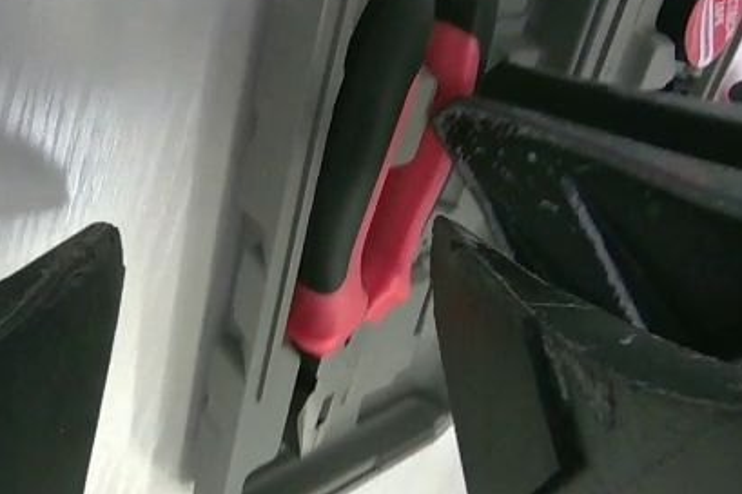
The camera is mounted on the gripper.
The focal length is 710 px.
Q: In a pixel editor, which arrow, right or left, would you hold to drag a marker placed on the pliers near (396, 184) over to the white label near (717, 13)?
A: Right
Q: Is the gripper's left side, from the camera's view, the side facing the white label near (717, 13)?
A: No
